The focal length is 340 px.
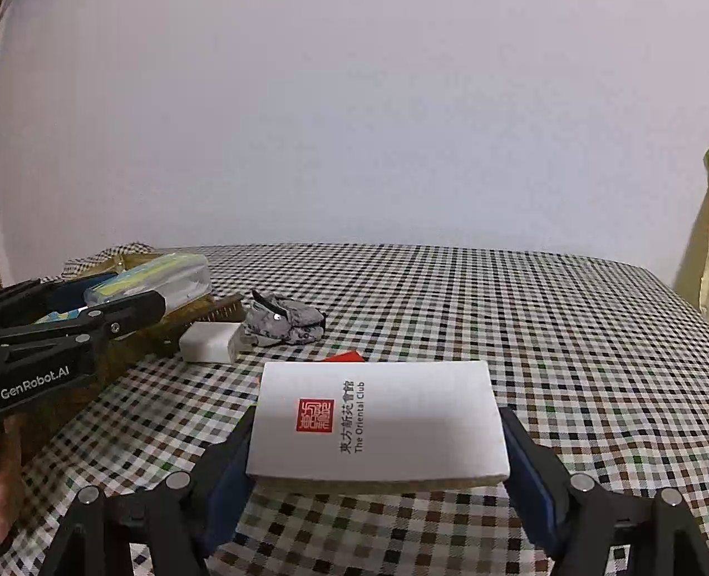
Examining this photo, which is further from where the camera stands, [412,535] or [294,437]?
[412,535]

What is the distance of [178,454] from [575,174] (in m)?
0.60

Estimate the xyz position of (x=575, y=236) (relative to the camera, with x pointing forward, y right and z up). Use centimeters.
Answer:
(47.3, 35.9, 9.2)

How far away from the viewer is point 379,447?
3.52 inches

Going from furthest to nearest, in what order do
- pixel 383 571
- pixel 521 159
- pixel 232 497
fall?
pixel 521 159 → pixel 383 571 → pixel 232 497

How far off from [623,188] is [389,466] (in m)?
0.57

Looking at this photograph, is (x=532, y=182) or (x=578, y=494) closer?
(x=578, y=494)

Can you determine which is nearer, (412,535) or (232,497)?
(232,497)

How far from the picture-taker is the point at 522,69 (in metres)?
0.39

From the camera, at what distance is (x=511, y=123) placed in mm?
435

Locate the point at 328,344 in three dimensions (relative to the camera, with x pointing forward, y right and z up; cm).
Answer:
(31.3, -2.5, -5.2)

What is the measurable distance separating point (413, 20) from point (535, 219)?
373 mm

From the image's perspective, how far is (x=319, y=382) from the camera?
10.6 cm

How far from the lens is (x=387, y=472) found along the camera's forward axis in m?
0.08

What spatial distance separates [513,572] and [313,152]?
578mm

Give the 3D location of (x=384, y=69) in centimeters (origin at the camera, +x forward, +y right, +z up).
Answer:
(45.0, 4.0, 33.8)

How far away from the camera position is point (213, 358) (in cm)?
28.7

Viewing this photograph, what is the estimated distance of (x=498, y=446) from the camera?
8.6 cm

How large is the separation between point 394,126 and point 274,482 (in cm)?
51.0

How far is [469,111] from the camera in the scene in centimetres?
44.5

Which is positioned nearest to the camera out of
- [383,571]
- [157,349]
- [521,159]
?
[383,571]

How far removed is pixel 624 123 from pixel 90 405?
0.77m

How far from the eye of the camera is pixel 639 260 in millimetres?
450
